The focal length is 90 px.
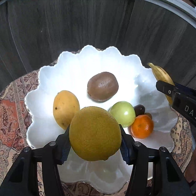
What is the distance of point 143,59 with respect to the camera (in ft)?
1.154

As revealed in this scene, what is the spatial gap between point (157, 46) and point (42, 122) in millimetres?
421

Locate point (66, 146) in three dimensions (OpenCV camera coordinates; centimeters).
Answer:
(-2.9, 4.4, 7.4)

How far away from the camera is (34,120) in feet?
0.357

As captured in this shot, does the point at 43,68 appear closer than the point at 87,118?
No

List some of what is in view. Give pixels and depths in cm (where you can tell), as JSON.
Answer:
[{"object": "patterned cloth", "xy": [5, 117]}, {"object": "kiwi", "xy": [103, 86], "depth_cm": 16.4}, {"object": "white scalloped bowl", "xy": [68, 63], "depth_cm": 18.8}, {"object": "large yellow citrus fruit", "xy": [95, 133], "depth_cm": 7.2}]

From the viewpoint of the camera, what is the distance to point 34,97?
4.92 inches

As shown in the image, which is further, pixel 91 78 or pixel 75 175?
pixel 91 78

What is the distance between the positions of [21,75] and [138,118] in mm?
389

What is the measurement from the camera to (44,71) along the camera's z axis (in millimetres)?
149

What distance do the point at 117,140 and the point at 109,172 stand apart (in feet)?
0.250

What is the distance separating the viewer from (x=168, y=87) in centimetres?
11.0

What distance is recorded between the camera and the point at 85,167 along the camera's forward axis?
10.7 centimetres

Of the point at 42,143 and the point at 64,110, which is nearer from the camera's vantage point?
the point at 42,143

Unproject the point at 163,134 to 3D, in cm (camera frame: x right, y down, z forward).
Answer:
(13.0, 7.0, 13.8)

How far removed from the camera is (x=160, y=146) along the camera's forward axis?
123mm

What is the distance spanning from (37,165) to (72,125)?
0.135 metres

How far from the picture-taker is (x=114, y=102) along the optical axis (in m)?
0.202
